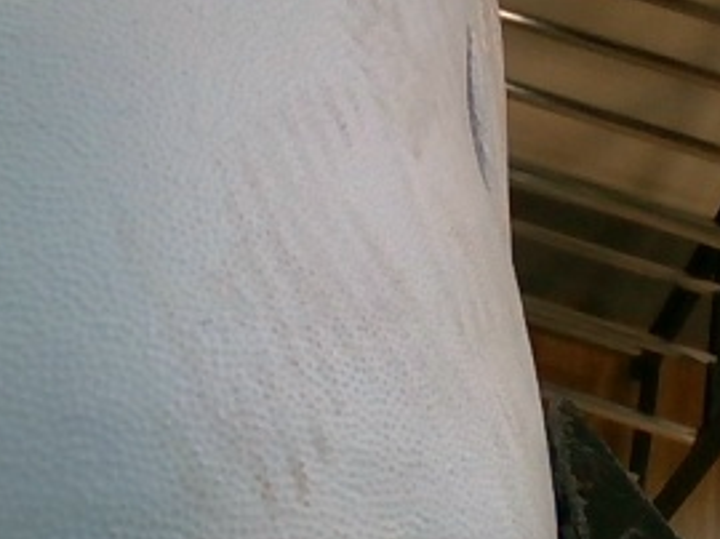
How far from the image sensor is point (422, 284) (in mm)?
73

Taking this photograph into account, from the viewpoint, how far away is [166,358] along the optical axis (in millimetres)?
62

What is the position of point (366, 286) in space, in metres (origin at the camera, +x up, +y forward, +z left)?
(-0.001, 0.070, -0.001)

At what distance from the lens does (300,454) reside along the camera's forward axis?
0.211 ft

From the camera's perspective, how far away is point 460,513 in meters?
0.071

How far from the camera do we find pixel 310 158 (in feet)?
0.231

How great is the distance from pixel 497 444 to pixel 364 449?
0.012 meters

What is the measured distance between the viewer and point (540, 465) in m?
0.077

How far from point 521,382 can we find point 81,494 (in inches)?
1.34

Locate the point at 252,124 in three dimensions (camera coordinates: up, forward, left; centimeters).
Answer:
(0.9, 6.9, 0.7)

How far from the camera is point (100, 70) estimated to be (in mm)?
66

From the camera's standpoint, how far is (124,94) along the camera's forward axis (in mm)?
66

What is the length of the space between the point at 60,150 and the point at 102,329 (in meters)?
0.011

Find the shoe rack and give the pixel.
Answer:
(644, 121)
